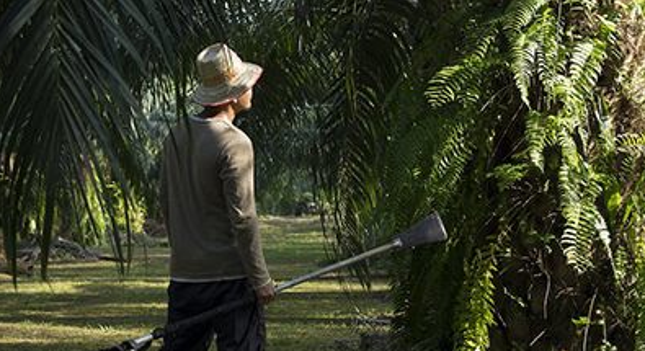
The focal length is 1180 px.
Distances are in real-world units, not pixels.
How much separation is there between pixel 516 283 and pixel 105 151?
323 centimetres

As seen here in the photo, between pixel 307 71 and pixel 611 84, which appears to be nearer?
pixel 611 84

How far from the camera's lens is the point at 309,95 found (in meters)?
11.4

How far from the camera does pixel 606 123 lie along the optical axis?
595 centimetres

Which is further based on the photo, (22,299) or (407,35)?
(22,299)

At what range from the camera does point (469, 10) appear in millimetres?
6486

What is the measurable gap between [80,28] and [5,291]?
45.0ft

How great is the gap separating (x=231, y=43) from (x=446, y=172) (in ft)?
14.6

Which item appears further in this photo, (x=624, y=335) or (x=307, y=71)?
(x=307, y=71)

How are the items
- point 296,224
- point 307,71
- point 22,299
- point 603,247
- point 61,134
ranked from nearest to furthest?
1. point 61,134
2. point 603,247
3. point 307,71
4. point 22,299
5. point 296,224

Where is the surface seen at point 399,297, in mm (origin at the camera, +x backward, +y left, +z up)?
(-6675, -432, -688)

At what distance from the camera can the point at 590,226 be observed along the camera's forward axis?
5721mm

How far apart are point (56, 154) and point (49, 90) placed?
0.18 meters

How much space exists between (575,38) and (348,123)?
2122 millimetres

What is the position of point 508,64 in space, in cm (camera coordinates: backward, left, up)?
(-573, -90, 54)

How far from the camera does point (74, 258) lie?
25842 mm

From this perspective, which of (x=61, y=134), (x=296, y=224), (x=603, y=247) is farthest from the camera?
(x=296, y=224)

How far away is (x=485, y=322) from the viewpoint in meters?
5.76

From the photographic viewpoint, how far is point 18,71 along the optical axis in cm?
342

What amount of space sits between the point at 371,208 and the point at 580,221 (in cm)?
239

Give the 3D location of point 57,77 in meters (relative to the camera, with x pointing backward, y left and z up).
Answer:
(-3.37, 0.75, 0.28)

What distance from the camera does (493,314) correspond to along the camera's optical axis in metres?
6.22

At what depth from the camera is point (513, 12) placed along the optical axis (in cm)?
580
